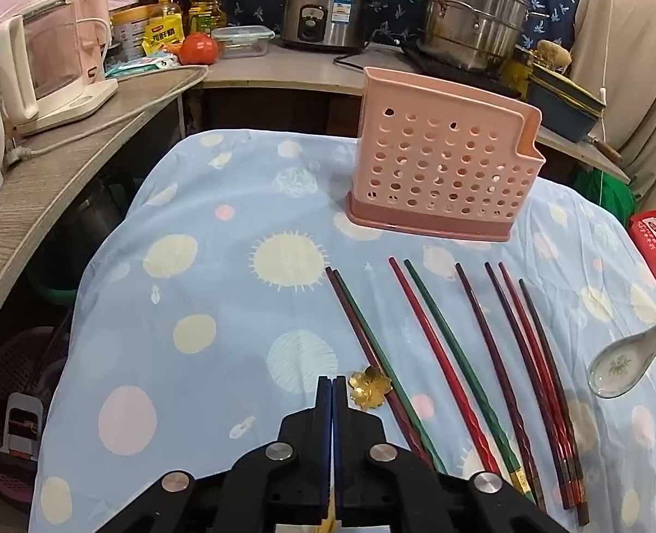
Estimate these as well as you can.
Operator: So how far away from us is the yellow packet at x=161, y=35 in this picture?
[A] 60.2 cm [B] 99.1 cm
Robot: [A]
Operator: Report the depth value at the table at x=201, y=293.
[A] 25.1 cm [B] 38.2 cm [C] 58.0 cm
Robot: [A]
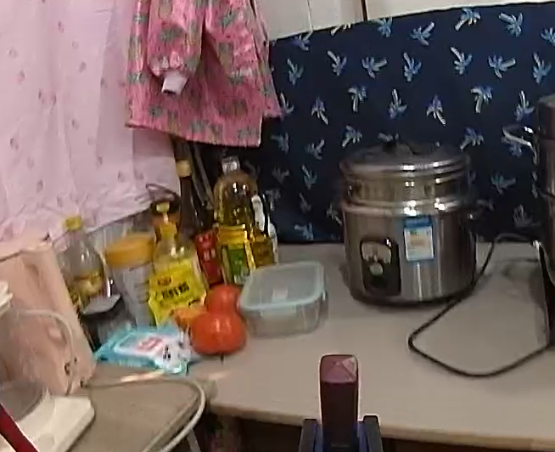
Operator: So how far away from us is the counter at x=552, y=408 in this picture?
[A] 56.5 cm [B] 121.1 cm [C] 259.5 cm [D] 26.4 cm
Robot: [A]
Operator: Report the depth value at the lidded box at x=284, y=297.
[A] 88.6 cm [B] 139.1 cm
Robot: [A]
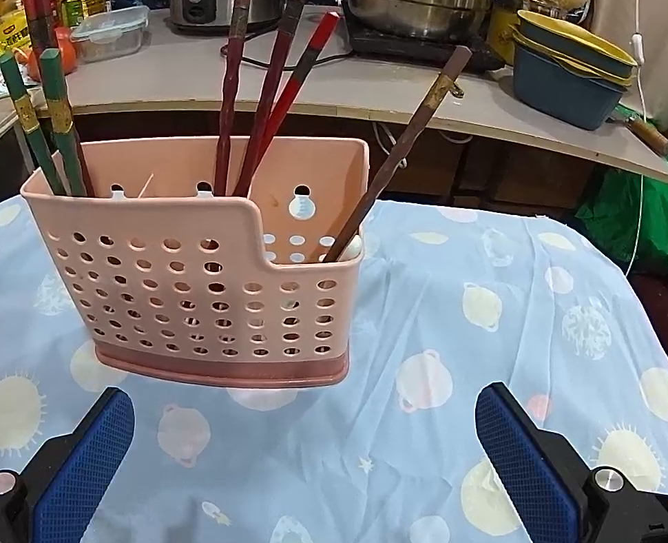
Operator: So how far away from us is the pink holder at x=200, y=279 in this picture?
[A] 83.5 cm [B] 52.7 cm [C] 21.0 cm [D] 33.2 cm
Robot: [C]
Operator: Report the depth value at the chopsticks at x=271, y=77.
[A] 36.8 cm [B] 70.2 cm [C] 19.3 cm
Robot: [C]
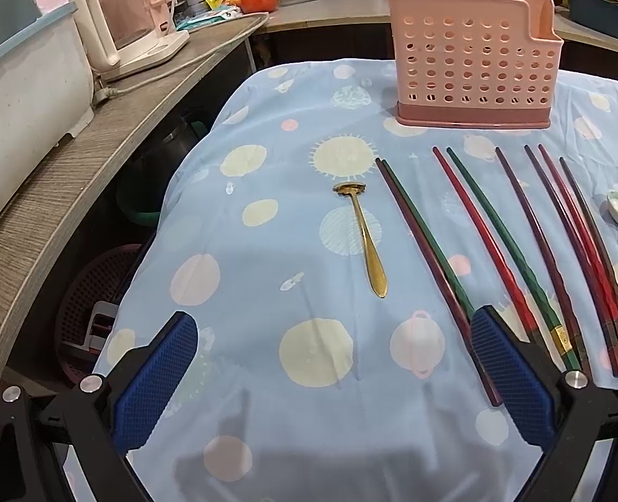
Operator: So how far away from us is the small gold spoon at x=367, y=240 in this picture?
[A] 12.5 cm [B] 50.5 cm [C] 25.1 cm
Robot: [C]
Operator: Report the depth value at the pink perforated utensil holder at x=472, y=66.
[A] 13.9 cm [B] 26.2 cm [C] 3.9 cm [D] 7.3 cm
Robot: [B]
